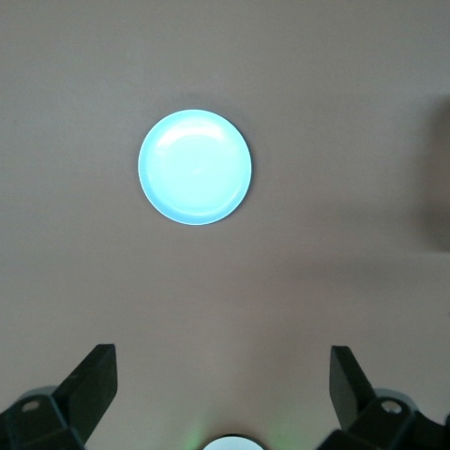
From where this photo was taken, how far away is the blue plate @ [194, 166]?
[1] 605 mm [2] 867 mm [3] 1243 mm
1
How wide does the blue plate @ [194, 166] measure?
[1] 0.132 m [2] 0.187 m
2
